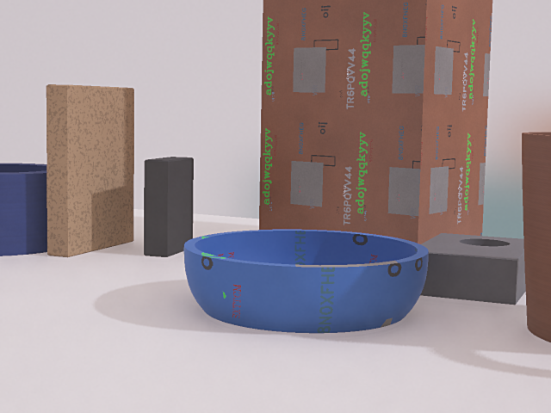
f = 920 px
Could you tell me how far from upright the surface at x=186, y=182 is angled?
0 degrees.
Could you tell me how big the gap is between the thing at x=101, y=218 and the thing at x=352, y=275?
5.0 inches.
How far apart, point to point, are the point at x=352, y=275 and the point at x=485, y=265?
4.0 inches.
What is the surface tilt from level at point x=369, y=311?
68 degrees.
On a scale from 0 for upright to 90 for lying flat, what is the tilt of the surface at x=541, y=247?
4 degrees.
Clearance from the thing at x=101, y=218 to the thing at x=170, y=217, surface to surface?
1.2 inches.
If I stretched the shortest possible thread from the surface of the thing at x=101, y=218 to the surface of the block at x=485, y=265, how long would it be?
8.0 inches.
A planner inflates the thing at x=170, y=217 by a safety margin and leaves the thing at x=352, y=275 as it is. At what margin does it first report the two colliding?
3.8 inches.
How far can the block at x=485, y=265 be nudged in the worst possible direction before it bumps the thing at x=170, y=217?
6.1 inches.
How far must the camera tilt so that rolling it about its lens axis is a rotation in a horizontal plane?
84 degrees.
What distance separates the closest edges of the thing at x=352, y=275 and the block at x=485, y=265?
0.3 inches.
